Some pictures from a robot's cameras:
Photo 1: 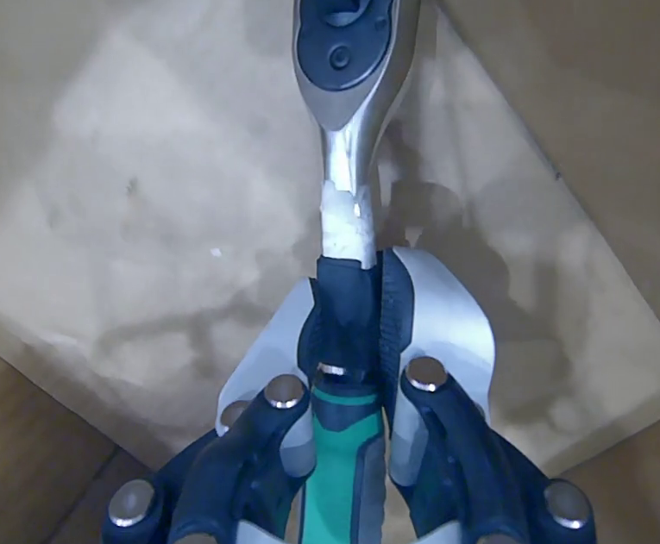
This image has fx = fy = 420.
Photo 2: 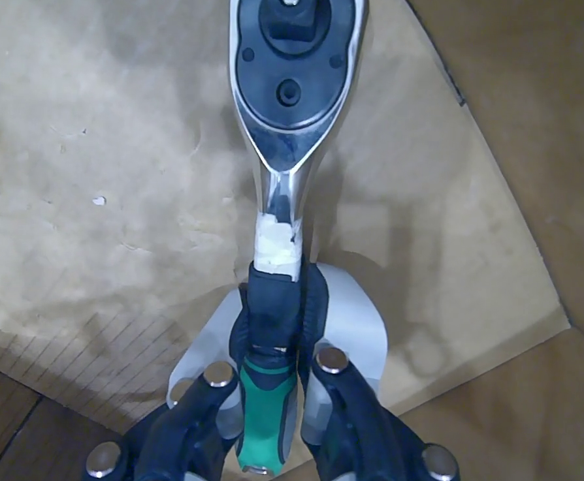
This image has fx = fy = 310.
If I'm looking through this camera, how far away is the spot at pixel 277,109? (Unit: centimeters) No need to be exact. around 8 cm
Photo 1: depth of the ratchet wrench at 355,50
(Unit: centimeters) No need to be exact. around 9 cm
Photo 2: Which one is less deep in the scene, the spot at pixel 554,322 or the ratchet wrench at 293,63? the ratchet wrench at 293,63
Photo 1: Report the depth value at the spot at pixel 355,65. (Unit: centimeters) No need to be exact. around 9 cm
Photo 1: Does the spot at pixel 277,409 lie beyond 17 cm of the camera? no
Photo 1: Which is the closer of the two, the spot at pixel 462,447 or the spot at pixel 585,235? the spot at pixel 462,447
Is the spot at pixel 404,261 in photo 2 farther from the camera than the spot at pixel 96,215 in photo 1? no
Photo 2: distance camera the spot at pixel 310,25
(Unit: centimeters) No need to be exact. around 7 cm
